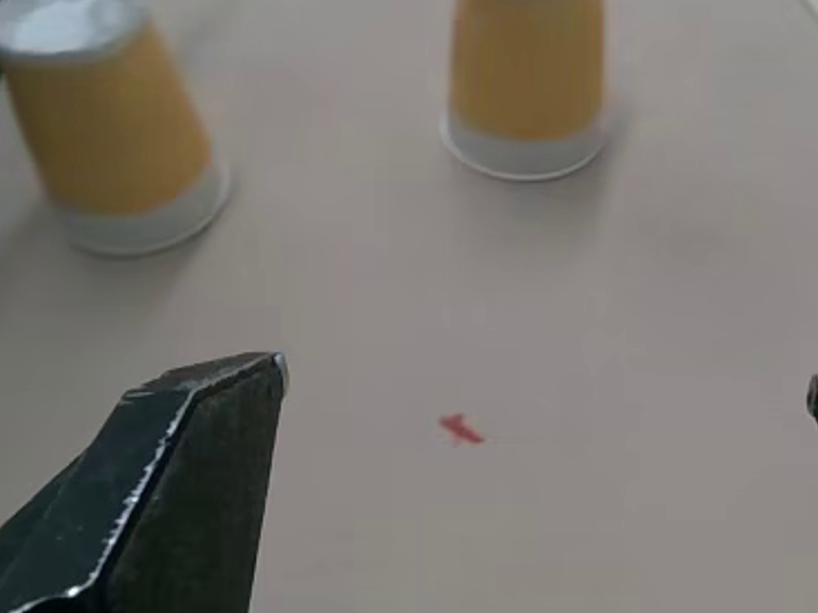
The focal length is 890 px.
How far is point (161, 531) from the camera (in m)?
0.07
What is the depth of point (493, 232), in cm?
35.1
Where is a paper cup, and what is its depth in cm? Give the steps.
Pixel: (108, 119)
Endpoints: (28, 145), (180, 75)
Span in pixels = √((180 - 28)² + (145 - 75)²) = 167 px
True span ≈ 5.8 cm
Depth = focal length × true span / span in pixels = 890 × 5.8 / 167 = 30.9 cm
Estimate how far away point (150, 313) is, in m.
0.33
